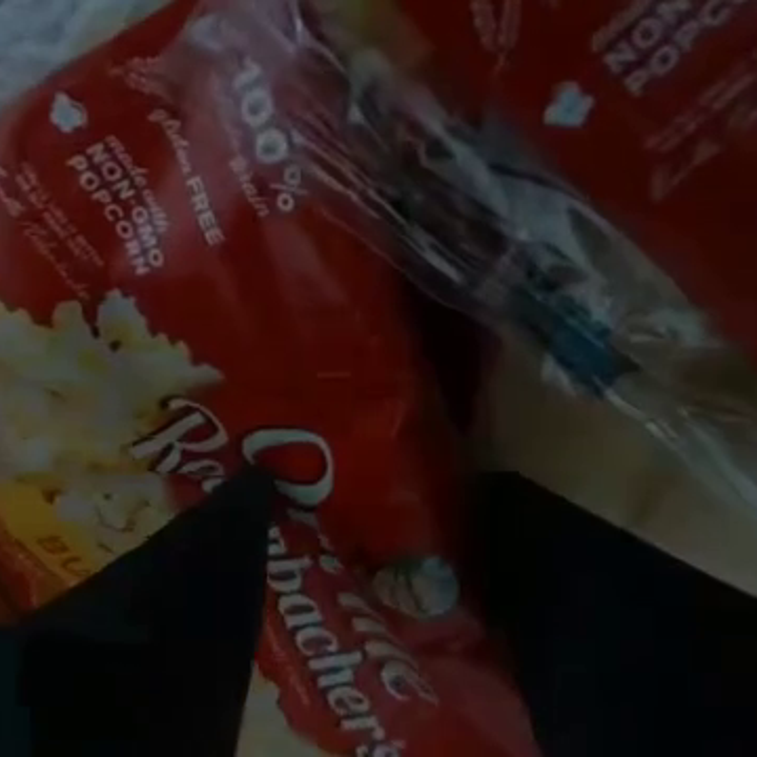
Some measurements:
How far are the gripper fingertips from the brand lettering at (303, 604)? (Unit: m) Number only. 0.021
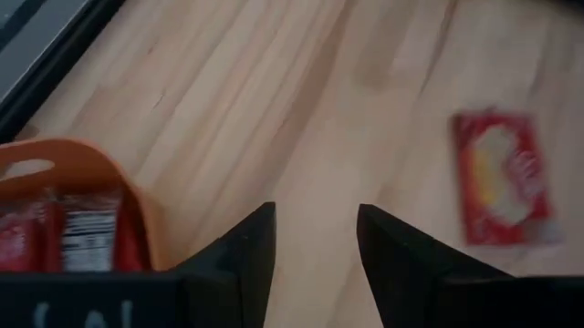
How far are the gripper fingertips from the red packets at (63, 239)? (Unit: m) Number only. 0.235
